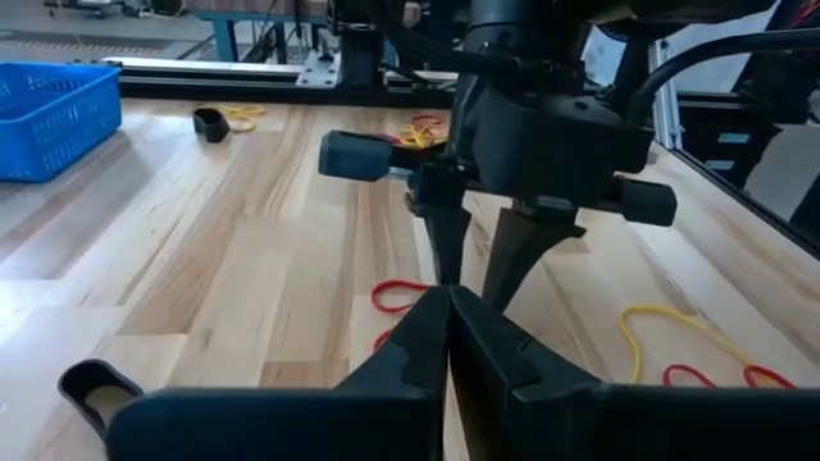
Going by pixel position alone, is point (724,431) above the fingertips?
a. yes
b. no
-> b
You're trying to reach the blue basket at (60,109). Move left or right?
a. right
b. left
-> b
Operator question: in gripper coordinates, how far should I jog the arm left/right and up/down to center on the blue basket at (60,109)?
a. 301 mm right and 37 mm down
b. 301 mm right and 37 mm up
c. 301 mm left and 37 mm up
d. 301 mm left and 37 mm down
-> c
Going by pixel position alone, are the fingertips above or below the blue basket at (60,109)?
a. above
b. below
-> b
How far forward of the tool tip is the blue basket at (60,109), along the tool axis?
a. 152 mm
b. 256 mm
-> b
